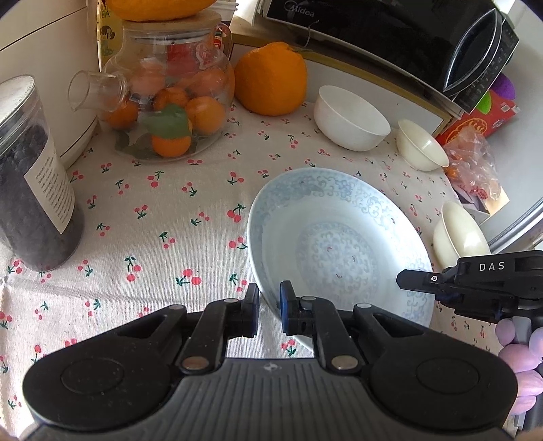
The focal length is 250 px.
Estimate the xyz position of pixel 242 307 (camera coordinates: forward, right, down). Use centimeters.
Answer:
(10.4, -1.1, 3.3)

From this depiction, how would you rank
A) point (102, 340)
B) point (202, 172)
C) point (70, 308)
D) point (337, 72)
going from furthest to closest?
point (337, 72)
point (202, 172)
point (70, 308)
point (102, 340)

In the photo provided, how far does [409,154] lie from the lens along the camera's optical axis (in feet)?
1.133

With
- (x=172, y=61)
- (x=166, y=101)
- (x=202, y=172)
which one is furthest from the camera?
(x=202, y=172)

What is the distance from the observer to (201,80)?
0.619 ft

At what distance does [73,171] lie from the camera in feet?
0.584

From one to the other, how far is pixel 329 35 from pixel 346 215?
24.1cm

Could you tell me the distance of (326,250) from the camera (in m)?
0.203

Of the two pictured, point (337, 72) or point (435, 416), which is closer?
point (435, 416)

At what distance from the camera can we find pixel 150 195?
18.9 cm

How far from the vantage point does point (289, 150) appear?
0.274m

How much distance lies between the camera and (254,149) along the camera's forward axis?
0.253 m

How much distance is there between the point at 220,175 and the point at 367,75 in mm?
326

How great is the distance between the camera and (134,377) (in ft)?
0.158

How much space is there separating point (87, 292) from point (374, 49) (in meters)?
0.427

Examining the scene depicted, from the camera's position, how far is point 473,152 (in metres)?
0.520

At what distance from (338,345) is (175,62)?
0.211 m

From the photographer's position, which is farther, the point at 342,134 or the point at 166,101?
the point at 342,134

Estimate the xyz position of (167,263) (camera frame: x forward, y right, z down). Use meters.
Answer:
(0.166, -0.072, 0.023)

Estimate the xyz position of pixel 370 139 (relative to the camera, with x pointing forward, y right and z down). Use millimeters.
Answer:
(282, 126, -112)

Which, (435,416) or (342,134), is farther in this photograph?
(342,134)

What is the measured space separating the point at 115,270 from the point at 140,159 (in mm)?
106

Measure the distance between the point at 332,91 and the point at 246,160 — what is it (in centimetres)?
18.2
